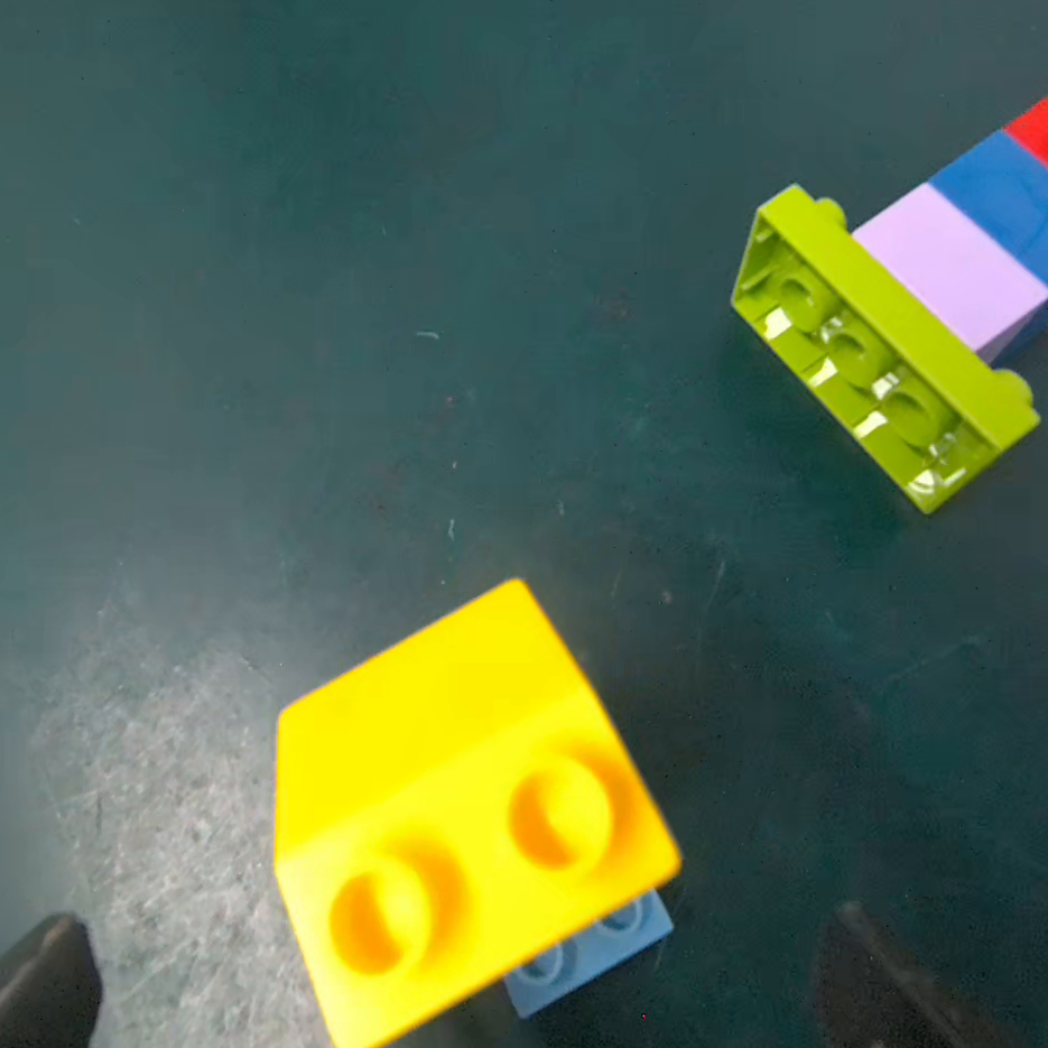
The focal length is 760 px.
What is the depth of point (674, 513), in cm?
17.1
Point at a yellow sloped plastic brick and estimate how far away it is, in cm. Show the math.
Position in the image: (470, 828)
Edges: (286, 903), (609, 720)
Apparent size = sqrt((609 - 286)^2 + (903 - 720)^2) = 371 px
Actual size ≈ 4.2 cm
Distance from the camera = focal length * actual size / apparent size = 760 * 4.2 / 371 = 8.6 cm
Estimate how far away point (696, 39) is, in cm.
21.5
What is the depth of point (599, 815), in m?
0.08
